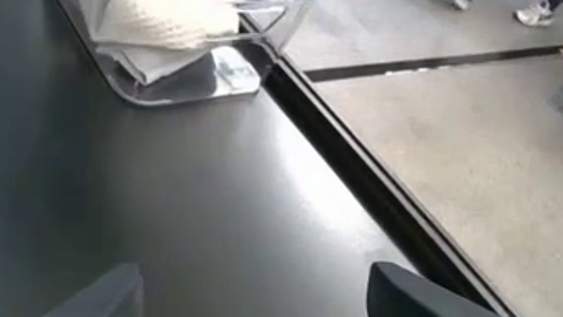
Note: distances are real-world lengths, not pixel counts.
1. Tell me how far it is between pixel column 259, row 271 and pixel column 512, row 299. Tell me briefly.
Best guess: 5.2 feet.
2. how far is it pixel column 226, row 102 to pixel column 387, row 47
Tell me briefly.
~7.5 feet
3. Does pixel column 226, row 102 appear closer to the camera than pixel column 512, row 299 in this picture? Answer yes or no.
yes
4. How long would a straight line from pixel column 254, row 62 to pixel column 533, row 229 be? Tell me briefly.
Approximately 6.0 feet.
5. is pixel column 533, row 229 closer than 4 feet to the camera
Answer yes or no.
no
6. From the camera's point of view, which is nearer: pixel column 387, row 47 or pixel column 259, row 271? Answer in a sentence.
Pretty sure it's pixel column 259, row 271.
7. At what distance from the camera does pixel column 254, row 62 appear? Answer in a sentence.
It's 1.6 feet away.
